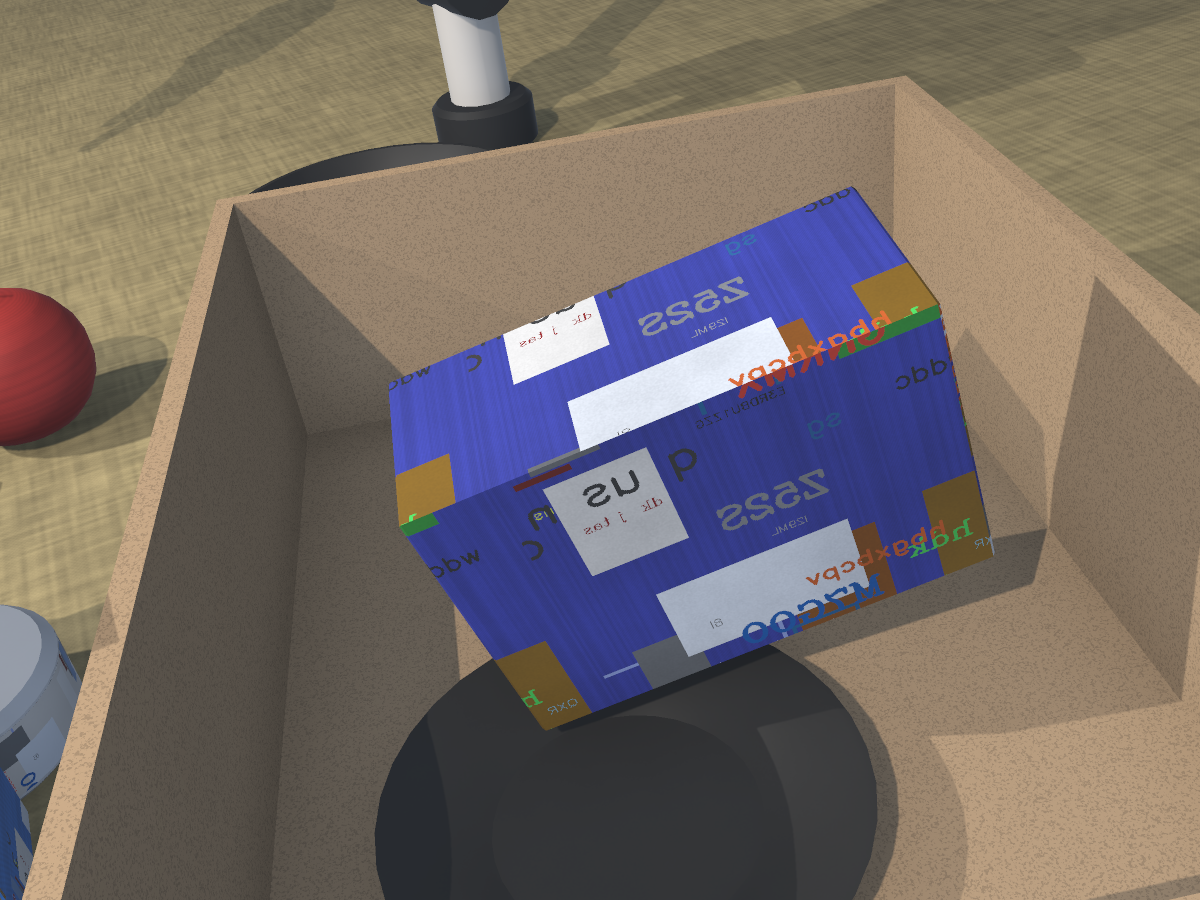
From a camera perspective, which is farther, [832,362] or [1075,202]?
[1075,202]

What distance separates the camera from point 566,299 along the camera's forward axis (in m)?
0.549

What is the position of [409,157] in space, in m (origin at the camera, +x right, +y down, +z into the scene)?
(-0.116, -0.178, 0.735)

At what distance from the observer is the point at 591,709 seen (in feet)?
1.242

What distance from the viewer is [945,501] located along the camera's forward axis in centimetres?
34.8

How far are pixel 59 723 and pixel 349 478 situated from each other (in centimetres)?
16.3

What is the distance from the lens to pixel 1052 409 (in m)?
0.426

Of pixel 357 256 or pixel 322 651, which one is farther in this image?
pixel 357 256

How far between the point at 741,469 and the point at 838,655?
0.114 metres

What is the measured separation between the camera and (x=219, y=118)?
99.0 centimetres

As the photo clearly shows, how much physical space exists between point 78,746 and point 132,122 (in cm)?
87.4

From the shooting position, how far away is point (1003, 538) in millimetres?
447

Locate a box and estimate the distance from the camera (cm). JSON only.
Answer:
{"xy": [693, 461], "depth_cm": 32.0}

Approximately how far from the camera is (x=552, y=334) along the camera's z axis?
0.352 m

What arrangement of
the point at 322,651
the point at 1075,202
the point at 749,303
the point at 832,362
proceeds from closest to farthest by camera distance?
the point at 832,362
the point at 749,303
the point at 322,651
the point at 1075,202

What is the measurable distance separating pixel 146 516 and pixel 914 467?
21.0cm

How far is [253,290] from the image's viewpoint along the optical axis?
0.507 meters

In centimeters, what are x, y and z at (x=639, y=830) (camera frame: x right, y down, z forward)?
(1.2, 11.2, 35.6)
